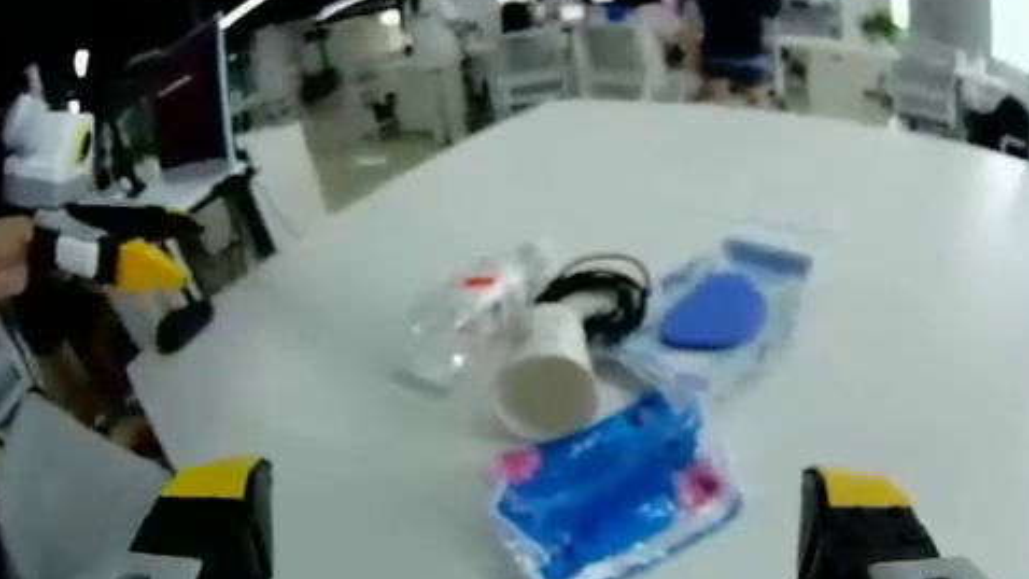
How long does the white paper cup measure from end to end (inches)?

3.8 inches.

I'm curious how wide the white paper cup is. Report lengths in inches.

2.3 inches.

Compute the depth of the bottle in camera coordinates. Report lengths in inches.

14.3 inches.

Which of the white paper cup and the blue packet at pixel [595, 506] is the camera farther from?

The white paper cup.

